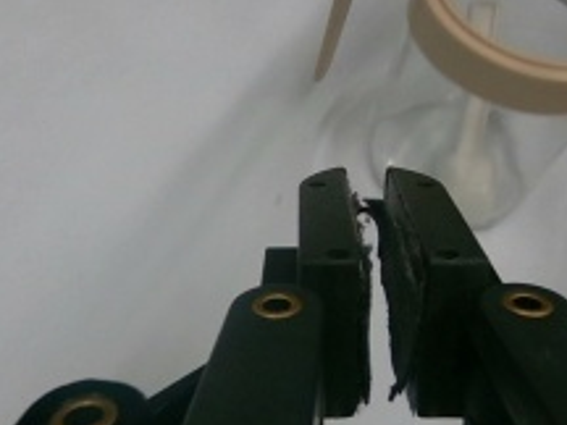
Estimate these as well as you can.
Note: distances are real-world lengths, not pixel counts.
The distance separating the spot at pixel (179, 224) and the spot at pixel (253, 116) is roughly 6.8 cm.
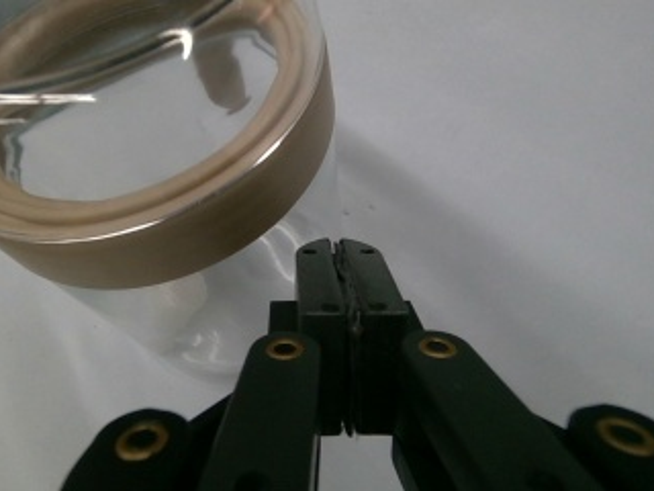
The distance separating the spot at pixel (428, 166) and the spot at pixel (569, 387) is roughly 9.2 cm.
